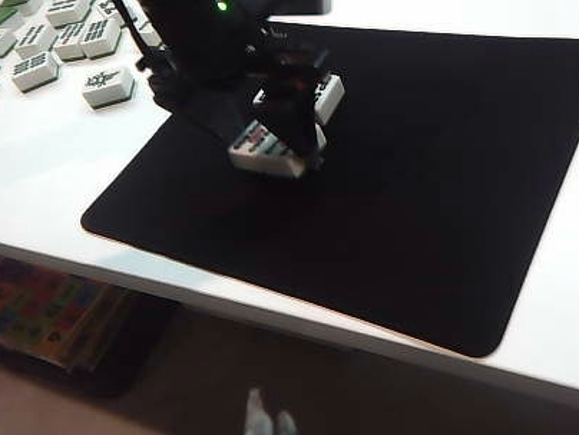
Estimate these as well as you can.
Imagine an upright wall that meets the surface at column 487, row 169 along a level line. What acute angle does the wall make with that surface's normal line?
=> 0 deg
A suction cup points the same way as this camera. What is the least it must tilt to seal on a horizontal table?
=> 45 deg
